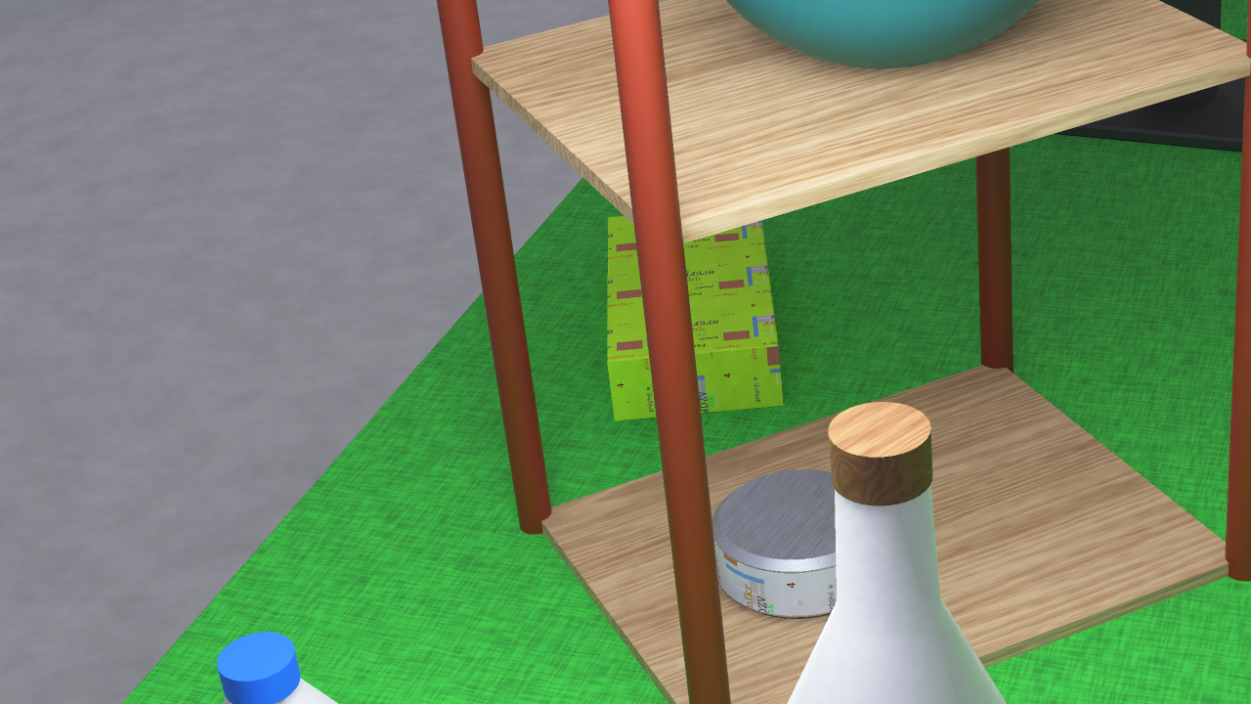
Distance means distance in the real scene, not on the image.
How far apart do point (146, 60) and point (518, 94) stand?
2800 millimetres

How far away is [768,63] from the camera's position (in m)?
0.95

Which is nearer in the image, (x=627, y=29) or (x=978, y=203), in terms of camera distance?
(x=627, y=29)

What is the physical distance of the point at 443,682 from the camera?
1030mm

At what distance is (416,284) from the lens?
110.70 inches

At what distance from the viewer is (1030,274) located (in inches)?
51.79

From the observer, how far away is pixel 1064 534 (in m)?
1.07

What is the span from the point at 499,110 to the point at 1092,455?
2.24 meters

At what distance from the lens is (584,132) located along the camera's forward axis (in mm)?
909

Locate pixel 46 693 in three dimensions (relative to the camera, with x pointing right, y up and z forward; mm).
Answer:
(-577, -340, 2135)

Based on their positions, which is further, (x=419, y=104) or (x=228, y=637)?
(x=419, y=104)

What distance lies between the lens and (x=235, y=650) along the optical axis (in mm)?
829

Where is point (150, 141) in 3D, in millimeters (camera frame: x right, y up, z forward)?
(-736, 326, 3318)

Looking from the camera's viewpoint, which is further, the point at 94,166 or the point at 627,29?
the point at 94,166

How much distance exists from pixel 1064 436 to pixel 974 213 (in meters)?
0.28

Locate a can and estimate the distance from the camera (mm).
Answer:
[779, 545], 1025 mm

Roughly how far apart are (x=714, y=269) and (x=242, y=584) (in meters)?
0.34

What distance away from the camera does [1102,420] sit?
45.92 inches
